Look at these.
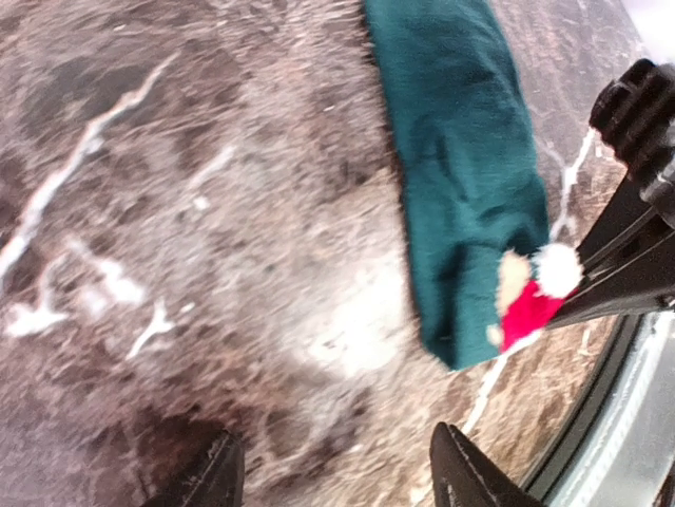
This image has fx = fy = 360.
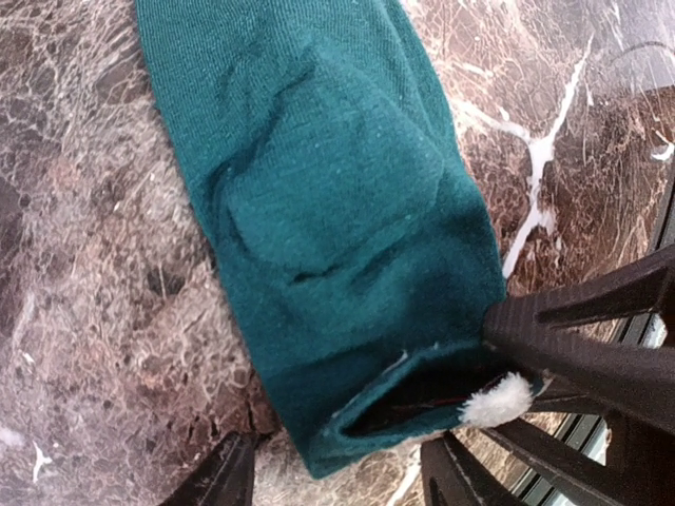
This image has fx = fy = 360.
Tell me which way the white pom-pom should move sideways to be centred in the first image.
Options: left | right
left
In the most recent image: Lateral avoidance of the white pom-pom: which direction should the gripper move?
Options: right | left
left
